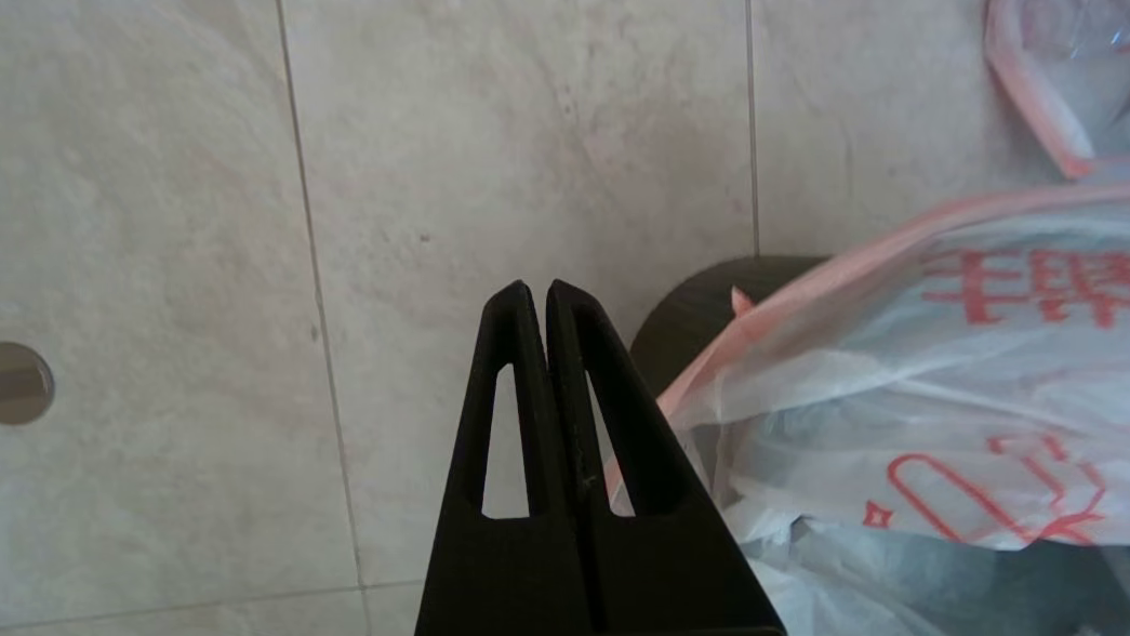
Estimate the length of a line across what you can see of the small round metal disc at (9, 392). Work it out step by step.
Actual size ≈ 5.9 cm
Opposite edges: (9, 342), (9, 424)
Size in the image = 424 − 342 = 82 px
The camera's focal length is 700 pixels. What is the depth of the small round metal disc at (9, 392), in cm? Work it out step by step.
Distance = focal length × actual size ÷ size in the image = 700 × 5.9 ÷ 82 = 50.4 cm
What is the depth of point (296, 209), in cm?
47.0
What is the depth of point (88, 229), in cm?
46.5
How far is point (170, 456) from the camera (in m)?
0.496
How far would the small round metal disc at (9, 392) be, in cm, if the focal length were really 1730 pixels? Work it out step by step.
Distance = focal length × actual size ÷ size in the image = 1730 × 5.9 ÷ 82 = 124.5 cm
